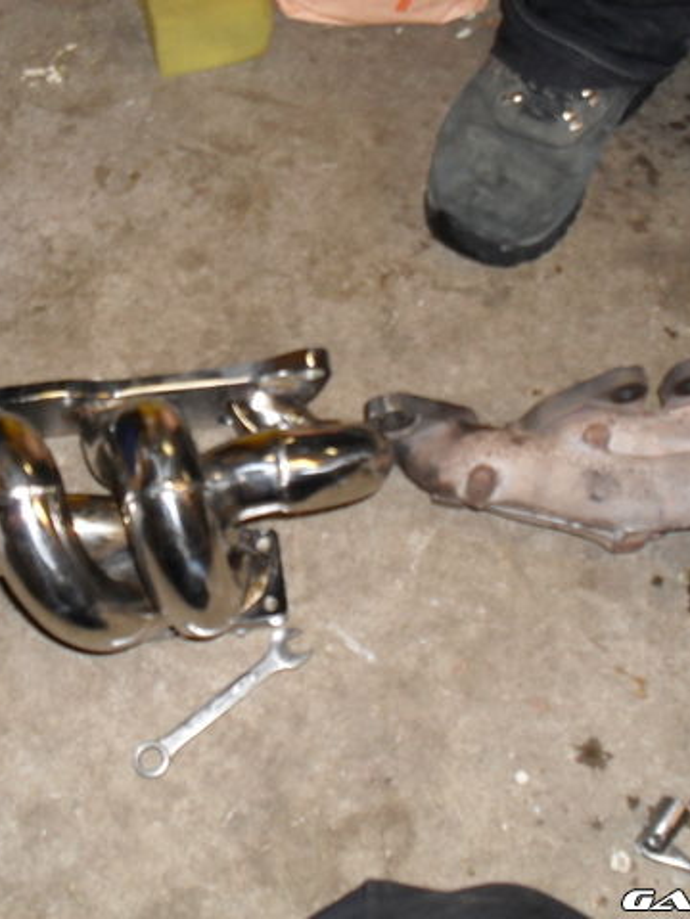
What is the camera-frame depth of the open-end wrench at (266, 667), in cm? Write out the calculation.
Edges: (136, 773), (295, 630)
Physical span across the view ≈ 15.3 cm
Span in the image = √((295 − 136)² + (773 − 630)²) = 214 px
Focal length ≈ 1240 px
Distance from the camera = focal length × physical span ÷ span in the image = 1240 × 15.3 ÷ 214 = 88.7 cm
